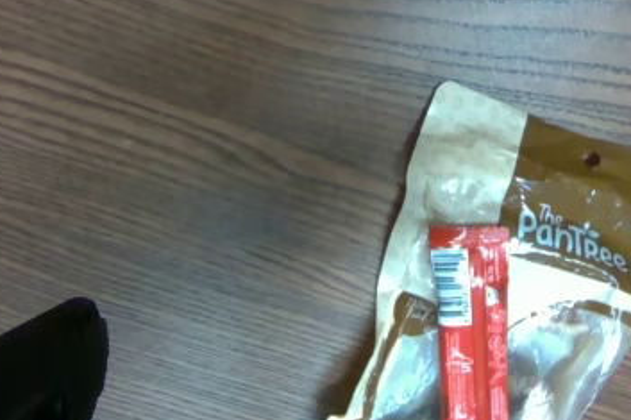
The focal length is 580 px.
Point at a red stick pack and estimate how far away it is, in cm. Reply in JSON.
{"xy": [467, 247], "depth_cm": 24.4}
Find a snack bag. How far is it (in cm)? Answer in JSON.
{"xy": [610, 220], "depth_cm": 25.7}
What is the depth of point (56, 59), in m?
0.252
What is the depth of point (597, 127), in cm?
27.0
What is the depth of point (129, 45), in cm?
25.3
